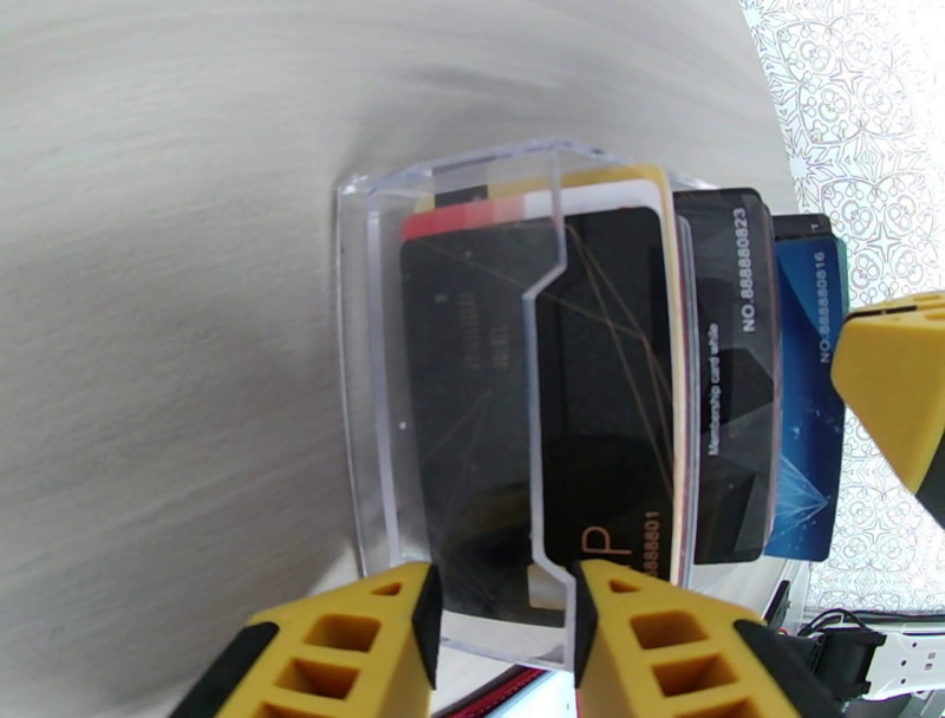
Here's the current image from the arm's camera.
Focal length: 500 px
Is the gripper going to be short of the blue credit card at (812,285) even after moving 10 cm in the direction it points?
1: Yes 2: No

2: No

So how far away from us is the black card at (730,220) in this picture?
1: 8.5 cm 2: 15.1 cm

1: 8.5 cm

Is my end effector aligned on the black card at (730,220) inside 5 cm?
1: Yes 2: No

2: No

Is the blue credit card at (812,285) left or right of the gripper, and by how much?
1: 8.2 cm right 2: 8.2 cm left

1: 8.2 cm right

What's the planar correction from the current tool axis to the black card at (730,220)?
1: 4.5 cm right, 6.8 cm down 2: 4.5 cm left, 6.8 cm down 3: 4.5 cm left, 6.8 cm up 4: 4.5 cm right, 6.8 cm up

4: 4.5 cm right, 6.8 cm up

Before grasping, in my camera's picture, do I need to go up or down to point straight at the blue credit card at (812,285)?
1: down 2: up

2: up

